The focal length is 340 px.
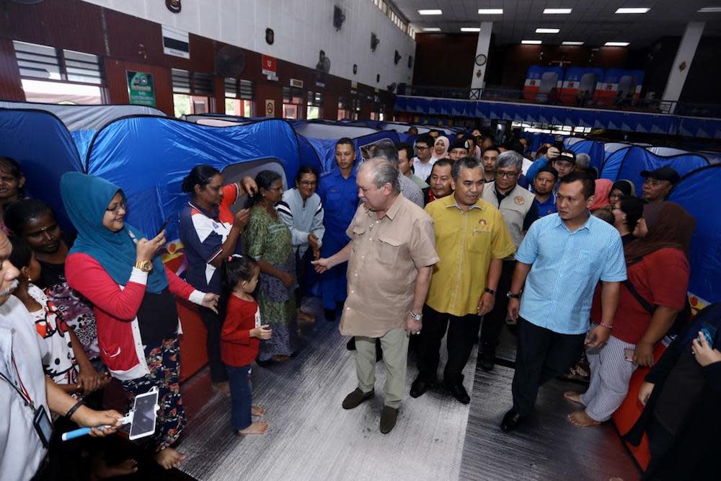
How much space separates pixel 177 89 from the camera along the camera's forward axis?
650cm

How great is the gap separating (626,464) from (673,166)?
4.73 meters

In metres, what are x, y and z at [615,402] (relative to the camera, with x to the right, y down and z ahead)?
(1.68, 1.07, 2.27)

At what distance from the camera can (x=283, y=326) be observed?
269 cm

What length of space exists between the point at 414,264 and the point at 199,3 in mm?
7287

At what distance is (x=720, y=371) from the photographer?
132cm

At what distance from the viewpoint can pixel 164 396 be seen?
183 cm

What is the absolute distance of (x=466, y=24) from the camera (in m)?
18.0

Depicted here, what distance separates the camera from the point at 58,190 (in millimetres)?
1932

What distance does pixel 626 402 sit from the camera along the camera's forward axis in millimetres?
2283

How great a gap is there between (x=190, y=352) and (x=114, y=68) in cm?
505

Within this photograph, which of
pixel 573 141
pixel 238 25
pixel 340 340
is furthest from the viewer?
pixel 573 141

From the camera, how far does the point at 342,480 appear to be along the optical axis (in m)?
1.92

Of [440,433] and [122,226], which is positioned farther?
[440,433]

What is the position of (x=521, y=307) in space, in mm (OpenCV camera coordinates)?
(1014, 422, 2168)

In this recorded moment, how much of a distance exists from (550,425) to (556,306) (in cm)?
100

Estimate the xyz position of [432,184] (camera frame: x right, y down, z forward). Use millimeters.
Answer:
(610, -474, 2902)

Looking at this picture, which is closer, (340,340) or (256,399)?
(256,399)

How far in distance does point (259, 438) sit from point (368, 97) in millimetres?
15638

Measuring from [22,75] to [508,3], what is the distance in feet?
53.4

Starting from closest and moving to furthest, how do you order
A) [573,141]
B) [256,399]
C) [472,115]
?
[256,399] < [573,141] < [472,115]

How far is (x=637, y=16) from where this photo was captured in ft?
46.5

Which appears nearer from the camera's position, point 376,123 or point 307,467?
point 307,467
